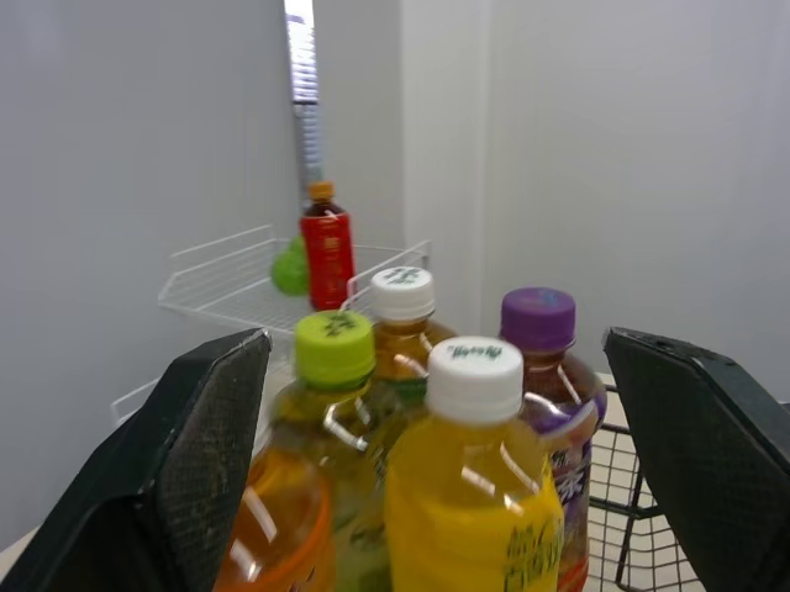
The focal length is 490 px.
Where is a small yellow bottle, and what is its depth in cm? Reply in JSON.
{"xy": [473, 511], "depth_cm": 13.9}
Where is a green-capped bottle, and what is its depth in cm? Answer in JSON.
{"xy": [336, 416], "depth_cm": 19.2}
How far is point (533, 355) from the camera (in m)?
0.216
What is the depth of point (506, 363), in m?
0.151
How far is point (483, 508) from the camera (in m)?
0.138
